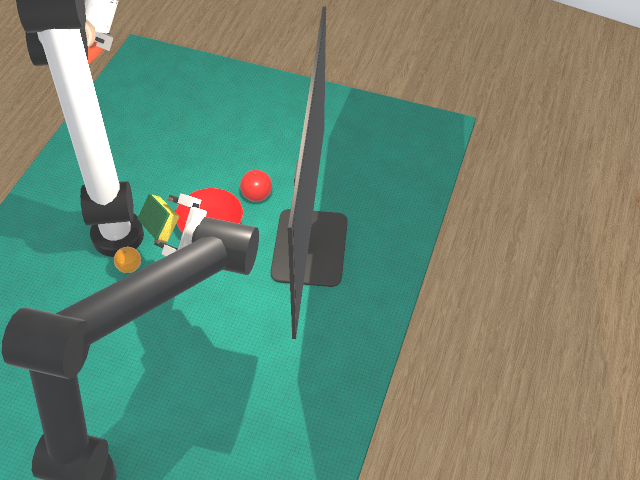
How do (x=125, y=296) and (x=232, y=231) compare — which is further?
(x=232, y=231)

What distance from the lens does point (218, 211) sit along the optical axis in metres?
2.014

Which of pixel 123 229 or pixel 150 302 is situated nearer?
pixel 150 302

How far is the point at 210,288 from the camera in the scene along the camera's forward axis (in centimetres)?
188.0

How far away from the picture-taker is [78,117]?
1.634 m

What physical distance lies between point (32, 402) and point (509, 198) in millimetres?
1897

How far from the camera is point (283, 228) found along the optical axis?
197.6cm

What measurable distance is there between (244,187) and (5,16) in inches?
86.53

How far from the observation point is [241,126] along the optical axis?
2200 mm

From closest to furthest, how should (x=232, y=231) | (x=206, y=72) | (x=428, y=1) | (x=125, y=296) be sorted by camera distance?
1. (x=125, y=296)
2. (x=232, y=231)
3. (x=206, y=72)
4. (x=428, y=1)

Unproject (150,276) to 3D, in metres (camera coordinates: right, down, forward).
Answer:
(-0.303, 0.065, 1.436)

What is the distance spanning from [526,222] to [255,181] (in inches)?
51.15

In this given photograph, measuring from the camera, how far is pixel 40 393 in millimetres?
1349

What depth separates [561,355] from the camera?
8.476 ft

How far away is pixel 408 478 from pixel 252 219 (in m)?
0.920

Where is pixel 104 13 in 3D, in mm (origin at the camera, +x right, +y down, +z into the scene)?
(-499, -524, 1859)

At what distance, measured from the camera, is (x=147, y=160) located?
2122mm
